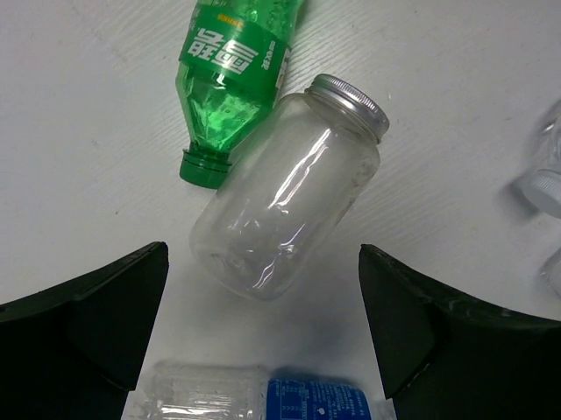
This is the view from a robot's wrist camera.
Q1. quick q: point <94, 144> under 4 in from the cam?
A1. no

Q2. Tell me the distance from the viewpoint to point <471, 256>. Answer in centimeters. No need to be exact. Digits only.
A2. 25

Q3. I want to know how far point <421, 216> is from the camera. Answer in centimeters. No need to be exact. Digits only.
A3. 25

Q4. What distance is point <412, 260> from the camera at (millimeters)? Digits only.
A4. 253

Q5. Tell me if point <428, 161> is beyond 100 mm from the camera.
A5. yes

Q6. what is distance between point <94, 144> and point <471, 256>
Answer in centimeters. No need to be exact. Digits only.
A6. 29

